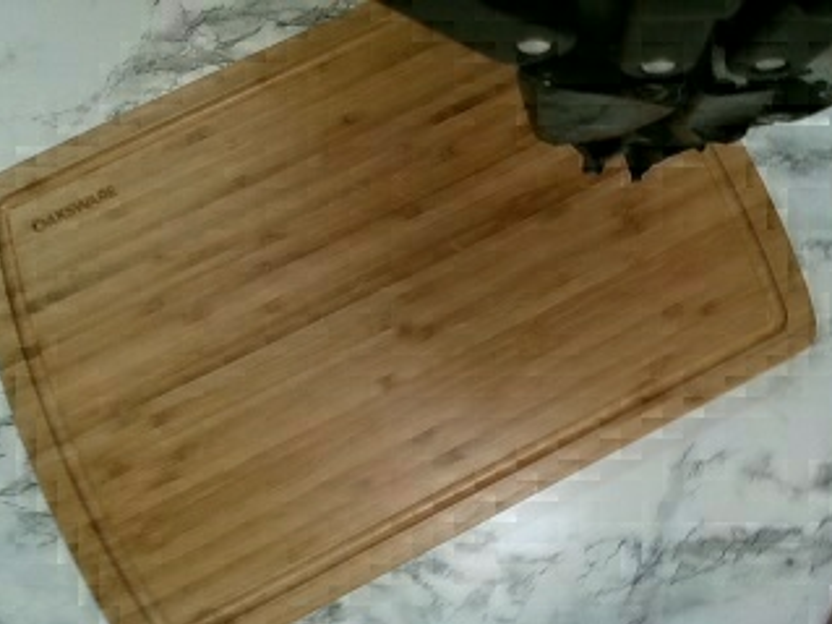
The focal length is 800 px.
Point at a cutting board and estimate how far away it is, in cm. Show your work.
Location: (342, 319)
Opposite edges: (270, 50), (486, 517)
Size in the image = sqrt((486 - 270)^2 + (517 - 50)^2) = 515 px
Actual size ≈ 29.3 cm
Depth = focal length * actual size / size in the image = 800 * 29.3 / 515 = 45.5 cm
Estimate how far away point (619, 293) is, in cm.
44.4
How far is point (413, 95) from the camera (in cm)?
46.7
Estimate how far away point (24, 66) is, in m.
0.487
